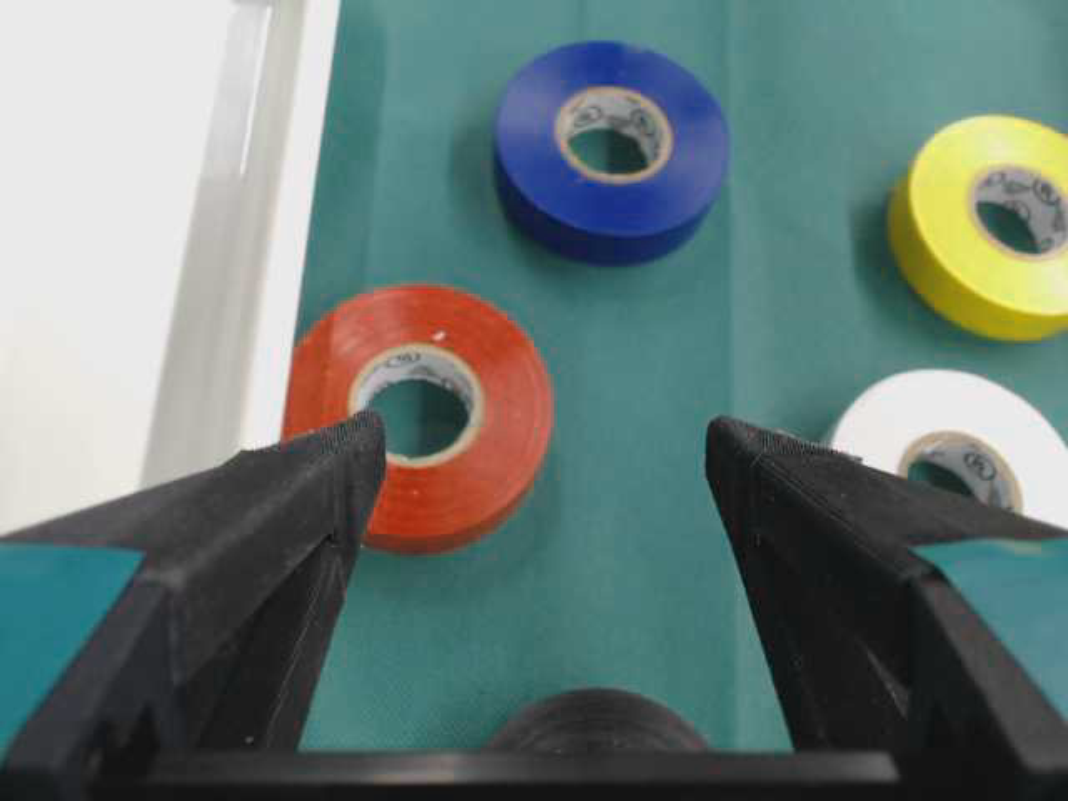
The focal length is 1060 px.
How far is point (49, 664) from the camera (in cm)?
9.0
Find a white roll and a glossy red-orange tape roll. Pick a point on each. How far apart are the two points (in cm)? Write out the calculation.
White roll: pixel (955, 421), depth: about 30.5 cm
Glossy red-orange tape roll: pixel (439, 334), depth: about 29.8 cm
Gap across the image: about 15.0 cm
Depth gap = 30.5 - 29.8 = 0.7 cm
Total distance = sqrt(gap across the image^2 + depth gap^2) = sqrt(15.0^2 + 0.7^2) = 15.0 cm
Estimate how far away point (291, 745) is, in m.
0.130
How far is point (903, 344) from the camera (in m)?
0.336
